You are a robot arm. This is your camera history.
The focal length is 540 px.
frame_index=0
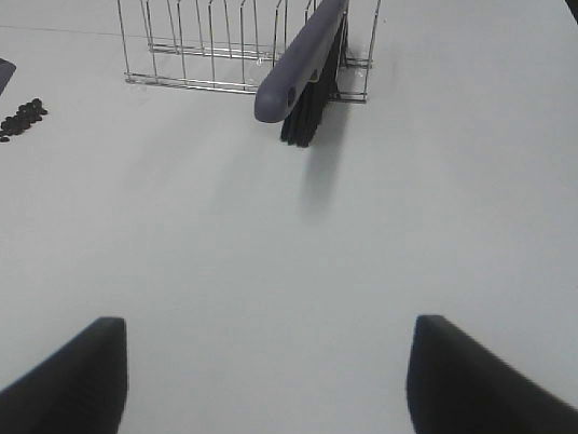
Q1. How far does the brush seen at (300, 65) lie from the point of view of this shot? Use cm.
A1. In camera coordinates, the brush seen at (300, 65) has a depth of 45.8 cm.

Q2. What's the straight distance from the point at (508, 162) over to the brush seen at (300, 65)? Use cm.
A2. The vector from the point at (508, 162) to the brush seen at (300, 65) has a length of 25.7 cm.

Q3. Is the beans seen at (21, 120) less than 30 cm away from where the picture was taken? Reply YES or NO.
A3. NO

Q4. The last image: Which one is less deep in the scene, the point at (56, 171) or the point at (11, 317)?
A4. In the depth comparison of the point at (56, 171) and the point at (11, 317), the closer one is the point at (11, 317).

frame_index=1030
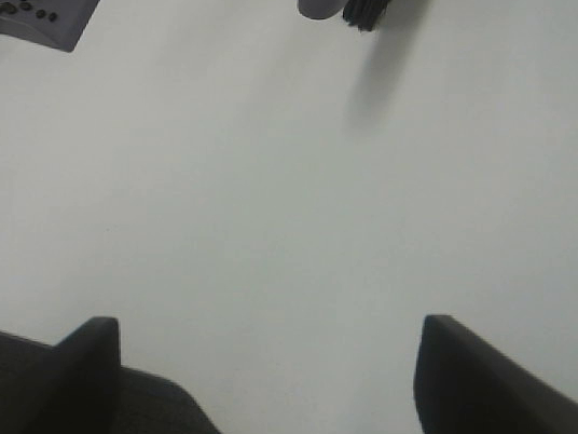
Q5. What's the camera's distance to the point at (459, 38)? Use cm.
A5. From where the picture was taken, the point at (459, 38) is about 47.2 cm away.

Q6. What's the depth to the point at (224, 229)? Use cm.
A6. From the viewpoint of this photo, the point at (224, 229) is 38.5 cm away.

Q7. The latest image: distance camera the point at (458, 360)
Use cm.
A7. The distance between the camera and the point at (458, 360) comes out to 10.0 cm.

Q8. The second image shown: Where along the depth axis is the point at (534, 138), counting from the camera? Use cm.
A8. The range from the camera to the point at (534, 138) is 42.1 cm.

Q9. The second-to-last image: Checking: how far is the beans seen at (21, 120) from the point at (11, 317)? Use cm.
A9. A string stretched from the beans seen at (21, 120) to the point at (11, 317) would measure 26.3 cm.

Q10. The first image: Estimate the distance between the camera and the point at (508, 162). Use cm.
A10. Looking through the camera, the point at (508, 162) is about 57.3 cm away.

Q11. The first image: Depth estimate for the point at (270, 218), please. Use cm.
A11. The point at (270, 218) lies at roughly 50.2 cm from the camera.

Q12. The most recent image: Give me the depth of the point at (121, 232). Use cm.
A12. The point at (121, 232) lies at roughly 38.3 cm from the camera.

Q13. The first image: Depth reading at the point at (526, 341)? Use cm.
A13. The image puts the point at (526, 341) at a depth of 42.4 cm.

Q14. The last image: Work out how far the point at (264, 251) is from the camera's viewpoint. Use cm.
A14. In camera coordinates, the point at (264, 251) has a depth of 37.7 cm.

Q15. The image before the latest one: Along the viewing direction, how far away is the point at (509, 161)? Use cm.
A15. The range from the camera to the point at (509, 161) is 57.4 cm.

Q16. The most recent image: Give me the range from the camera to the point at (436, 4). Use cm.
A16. Measured from the camera, the point at (436, 4) is 49.2 cm away.

